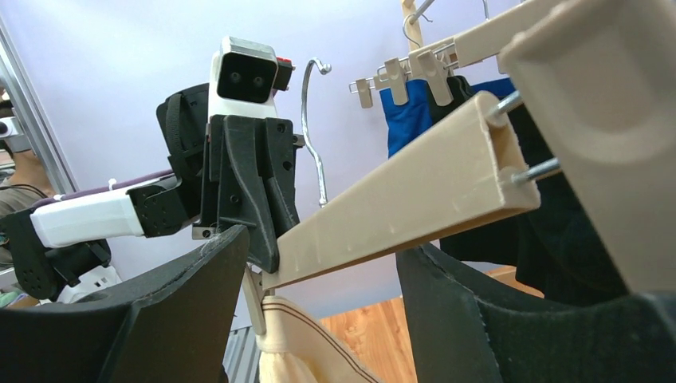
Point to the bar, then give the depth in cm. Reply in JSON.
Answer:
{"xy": [398, 199], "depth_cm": 9.5}

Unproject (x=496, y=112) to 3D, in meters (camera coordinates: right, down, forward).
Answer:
(0.034, -0.016, 0.071)

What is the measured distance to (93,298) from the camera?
0.240 feet

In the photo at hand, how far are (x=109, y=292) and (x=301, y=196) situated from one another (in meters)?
0.680

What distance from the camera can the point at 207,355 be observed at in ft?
0.332

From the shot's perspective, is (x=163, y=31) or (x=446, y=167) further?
(x=163, y=31)

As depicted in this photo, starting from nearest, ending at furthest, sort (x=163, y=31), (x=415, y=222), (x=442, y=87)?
(x=415, y=222), (x=442, y=87), (x=163, y=31)

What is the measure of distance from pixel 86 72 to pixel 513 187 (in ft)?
2.770

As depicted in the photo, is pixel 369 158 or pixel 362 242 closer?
pixel 362 242

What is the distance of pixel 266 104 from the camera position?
0.286 m

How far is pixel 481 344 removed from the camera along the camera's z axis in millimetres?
63

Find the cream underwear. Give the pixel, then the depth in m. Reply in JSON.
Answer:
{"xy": [296, 351], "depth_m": 0.226}

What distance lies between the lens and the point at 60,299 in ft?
1.468

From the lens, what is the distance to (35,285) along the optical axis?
441 millimetres

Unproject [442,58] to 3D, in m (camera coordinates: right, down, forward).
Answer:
(0.114, -0.138, 0.361)

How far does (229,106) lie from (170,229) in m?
0.166

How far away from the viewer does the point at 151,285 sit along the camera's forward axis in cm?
8.2

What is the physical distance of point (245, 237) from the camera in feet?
0.472

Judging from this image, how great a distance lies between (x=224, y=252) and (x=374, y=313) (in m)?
0.691
